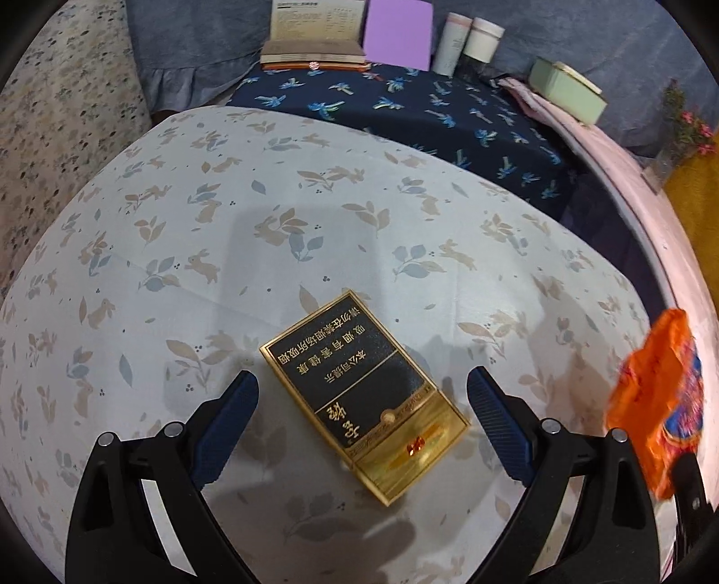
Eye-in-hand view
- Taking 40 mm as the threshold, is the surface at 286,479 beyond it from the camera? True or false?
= True
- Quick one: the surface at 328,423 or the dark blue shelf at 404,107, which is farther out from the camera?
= dark blue shelf at 404,107
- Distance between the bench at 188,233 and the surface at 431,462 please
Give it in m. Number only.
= 0.20
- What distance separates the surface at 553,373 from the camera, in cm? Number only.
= 14
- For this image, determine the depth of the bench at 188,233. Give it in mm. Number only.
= 158
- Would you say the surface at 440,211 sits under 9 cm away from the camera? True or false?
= False
